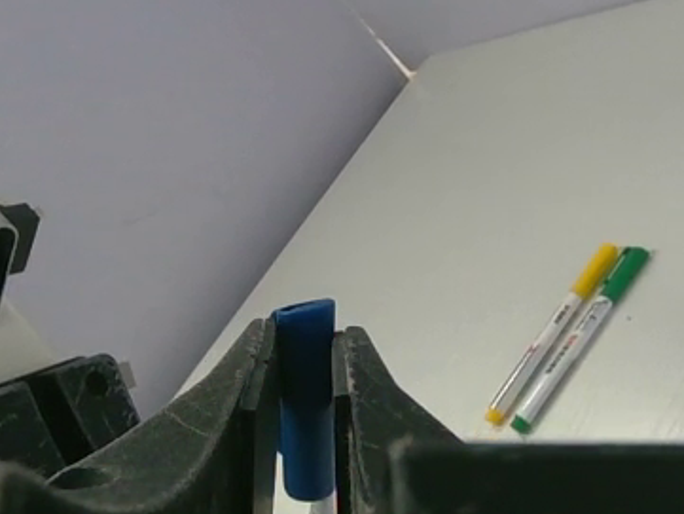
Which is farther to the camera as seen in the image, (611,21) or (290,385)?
(611,21)

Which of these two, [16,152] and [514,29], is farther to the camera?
[514,29]

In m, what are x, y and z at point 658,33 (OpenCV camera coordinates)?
(0.268, -0.190, 0.627)

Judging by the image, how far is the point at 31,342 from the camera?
0.233 m

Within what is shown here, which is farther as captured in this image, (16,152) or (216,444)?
(16,152)

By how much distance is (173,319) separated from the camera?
33.36 inches

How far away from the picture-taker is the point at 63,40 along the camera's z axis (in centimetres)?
76.4

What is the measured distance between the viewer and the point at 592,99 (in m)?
0.630

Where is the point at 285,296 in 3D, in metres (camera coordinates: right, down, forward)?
(-0.059, 0.041, 0.774)

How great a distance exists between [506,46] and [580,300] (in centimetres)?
41.7

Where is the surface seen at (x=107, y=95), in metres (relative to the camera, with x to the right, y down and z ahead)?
(-0.251, -0.172, 0.792)

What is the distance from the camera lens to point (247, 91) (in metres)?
0.876

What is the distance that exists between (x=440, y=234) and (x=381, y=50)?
406 millimetres

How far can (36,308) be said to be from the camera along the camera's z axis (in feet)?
2.524

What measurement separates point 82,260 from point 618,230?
0.545m

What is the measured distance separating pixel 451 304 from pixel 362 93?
461mm

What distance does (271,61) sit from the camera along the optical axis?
0.890 metres

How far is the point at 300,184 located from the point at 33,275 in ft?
1.077

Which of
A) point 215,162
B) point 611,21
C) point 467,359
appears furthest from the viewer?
point 215,162

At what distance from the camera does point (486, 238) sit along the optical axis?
60.3 cm

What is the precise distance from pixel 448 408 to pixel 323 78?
1.785 ft

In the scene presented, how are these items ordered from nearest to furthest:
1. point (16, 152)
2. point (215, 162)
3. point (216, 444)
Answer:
point (216, 444) → point (16, 152) → point (215, 162)

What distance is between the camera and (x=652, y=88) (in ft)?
1.907
